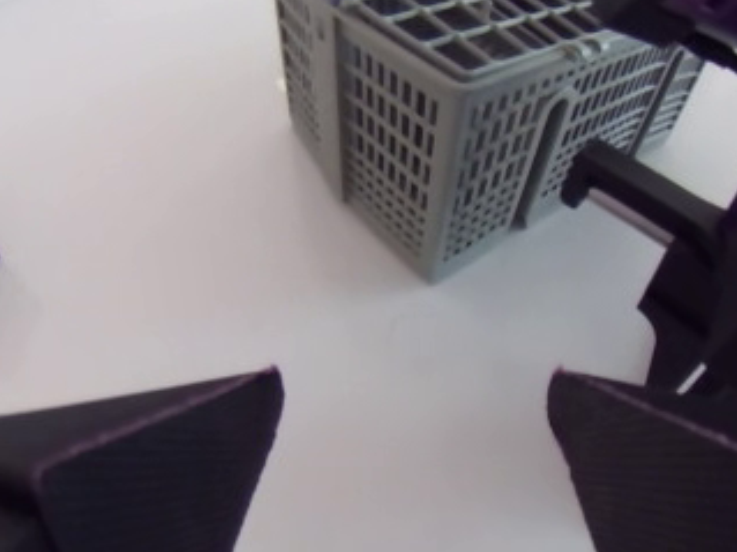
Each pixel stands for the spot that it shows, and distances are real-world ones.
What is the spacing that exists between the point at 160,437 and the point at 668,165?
1.086ft

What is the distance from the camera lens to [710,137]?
0.311 m

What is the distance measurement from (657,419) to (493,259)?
19.4 centimetres

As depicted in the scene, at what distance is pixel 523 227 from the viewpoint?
0.260 metres

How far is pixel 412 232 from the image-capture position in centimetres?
22.6

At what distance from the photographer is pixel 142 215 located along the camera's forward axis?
27.1 cm

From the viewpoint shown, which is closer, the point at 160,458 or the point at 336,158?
the point at 160,458

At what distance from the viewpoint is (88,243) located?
26.1 centimetres

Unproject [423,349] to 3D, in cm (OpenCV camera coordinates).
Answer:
(2.4, 3.3, 22.9)

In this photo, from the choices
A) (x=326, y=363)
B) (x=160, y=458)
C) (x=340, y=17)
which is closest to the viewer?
(x=160, y=458)

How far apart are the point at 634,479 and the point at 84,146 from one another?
347mm

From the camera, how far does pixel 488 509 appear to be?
19.1 cm

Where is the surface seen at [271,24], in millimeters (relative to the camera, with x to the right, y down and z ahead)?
(-79, -195, 372)

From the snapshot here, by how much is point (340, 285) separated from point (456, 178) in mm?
87

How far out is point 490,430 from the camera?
0.209 metres

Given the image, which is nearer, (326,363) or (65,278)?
(326,363)

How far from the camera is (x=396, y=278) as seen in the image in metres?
0.250

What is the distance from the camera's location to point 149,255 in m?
0.257

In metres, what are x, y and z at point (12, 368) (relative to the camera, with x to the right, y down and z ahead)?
(-0.183, 0.049, 0.221)

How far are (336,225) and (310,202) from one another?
0.070 feet

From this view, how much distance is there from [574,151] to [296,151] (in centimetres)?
15.4

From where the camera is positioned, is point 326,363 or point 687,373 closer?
point 687,373

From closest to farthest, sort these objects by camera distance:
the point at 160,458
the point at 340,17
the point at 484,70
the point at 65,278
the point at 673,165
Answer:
the point at 160,458, the point at 484,70, the point at 340,17, the point at 65,278, the point at 673,165
